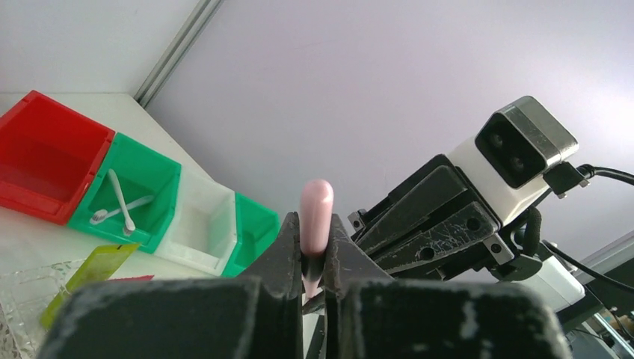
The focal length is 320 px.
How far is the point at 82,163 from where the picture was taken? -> 54.4 cm.
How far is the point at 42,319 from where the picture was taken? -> 35.9 cm.
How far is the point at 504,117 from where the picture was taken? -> 17.8 cm.
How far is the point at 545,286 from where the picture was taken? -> 39.7 cm.
